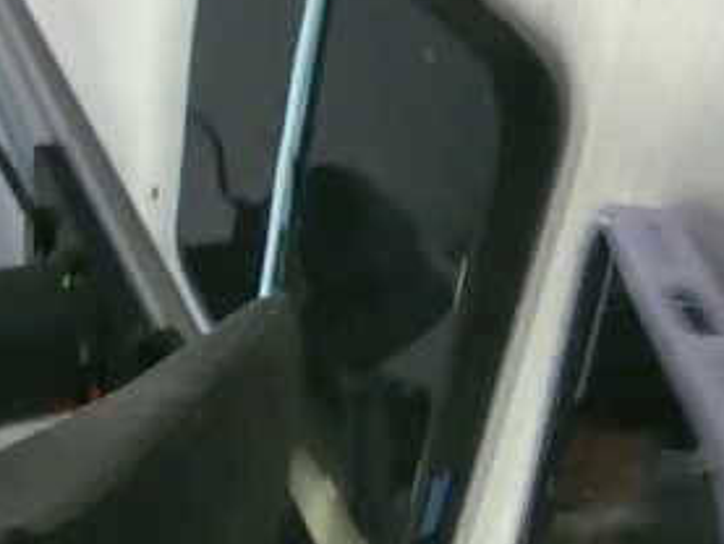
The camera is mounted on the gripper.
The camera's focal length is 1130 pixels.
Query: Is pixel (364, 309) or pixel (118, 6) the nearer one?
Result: pixel (364, 309)
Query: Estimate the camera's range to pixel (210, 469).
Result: 113 millimetres
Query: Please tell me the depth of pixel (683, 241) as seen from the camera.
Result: 151 millimetres
